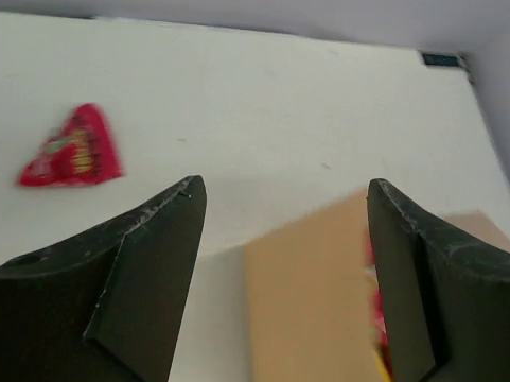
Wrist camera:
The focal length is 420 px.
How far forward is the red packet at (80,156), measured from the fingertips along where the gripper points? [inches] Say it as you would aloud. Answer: Seven inches
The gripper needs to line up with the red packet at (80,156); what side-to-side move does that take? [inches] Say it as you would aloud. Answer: Left nine inches
